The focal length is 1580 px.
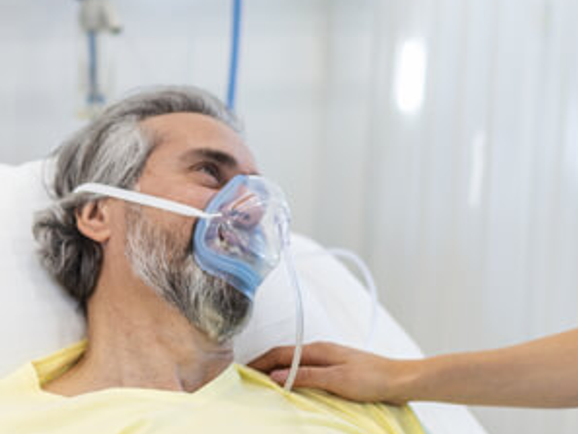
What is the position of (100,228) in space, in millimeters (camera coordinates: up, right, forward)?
(-13, -204, 1721)

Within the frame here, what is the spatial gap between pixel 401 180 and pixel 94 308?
1048 millimetres

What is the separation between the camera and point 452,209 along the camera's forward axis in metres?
2.53

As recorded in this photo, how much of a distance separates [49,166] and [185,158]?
11.4 inches

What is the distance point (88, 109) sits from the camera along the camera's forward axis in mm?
2614

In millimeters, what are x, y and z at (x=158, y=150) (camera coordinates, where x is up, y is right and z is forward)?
(72, -140, 1715)

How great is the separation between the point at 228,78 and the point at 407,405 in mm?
1166

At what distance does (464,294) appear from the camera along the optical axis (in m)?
2.53

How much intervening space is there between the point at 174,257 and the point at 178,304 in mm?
49

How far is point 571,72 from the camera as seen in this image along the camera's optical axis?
2.21 meters

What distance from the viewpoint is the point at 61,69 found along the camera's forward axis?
104 inches

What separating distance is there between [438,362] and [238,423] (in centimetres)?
22

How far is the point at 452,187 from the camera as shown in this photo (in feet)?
8.28

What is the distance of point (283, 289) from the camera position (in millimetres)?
1949

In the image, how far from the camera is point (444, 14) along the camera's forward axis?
2.49 meters

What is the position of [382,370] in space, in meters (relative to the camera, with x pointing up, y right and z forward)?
(-0.16, 0.10, 1.63)

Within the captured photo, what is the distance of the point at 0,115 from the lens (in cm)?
262

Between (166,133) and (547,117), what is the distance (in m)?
0.75
